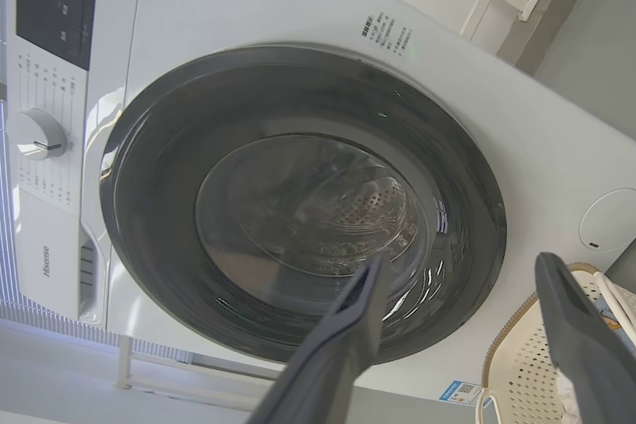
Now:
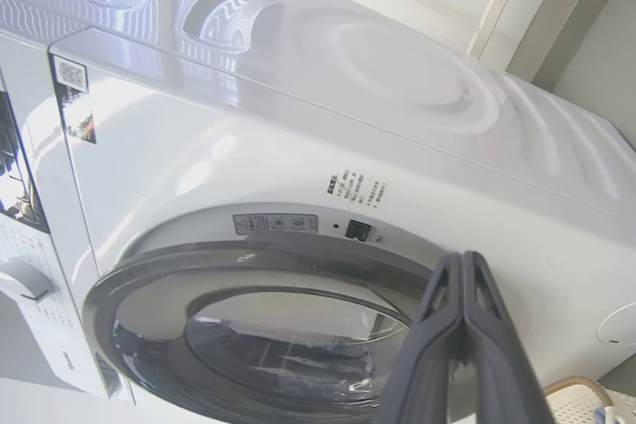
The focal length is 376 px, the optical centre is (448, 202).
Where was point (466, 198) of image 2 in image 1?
[475, 51]
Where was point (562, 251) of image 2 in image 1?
[549, 121]
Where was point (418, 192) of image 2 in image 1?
[437, 41]
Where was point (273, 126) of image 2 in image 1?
out of view
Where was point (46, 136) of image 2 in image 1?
out of view
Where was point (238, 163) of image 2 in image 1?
out of view
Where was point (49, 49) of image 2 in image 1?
out of view
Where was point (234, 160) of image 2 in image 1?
out of view
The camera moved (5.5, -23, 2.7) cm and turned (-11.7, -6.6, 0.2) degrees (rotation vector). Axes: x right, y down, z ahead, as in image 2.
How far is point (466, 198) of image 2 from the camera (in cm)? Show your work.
In image 1: (475, 51)
Lens distortion: small
Without the rotation = (475, 51) rotated by (11.7, 6.6, -0.2) degrees = (524, -51)
Parallax in y = -51 − 198 = -249 px
Pixels from centre = -51 − 202 = -253 px
Depth = (focal length × move down − pixels from centre × move ahead) ÷ parallax = (376 × (-23) − (-253) × 2.7) ÷ (-249) = (-8648 − (-683.1)) ÷ (-249) = -7964.9 ÷ (-249) = 32.0 cm
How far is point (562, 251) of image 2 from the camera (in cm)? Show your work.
In image 1: (549, 121)
Lens distortion: small
Without the rotation = (549, 121) rotated by (11.7, 6.6, -0.2) degrees = (606, 30)
Parallax in y = 30 − 251 = -221 px
Pixels from centre = 30 − 202 = -172 px
Depth = (focal length × move down − pixels from centre × move ahead) ÷ parallax = (376 × (-23) − (-172) × 2.7) ÷ (-221) = (-8648 − (-464.4)) ÷ (-221) = -8183.6 ÷ (-221) = 37.0 cm
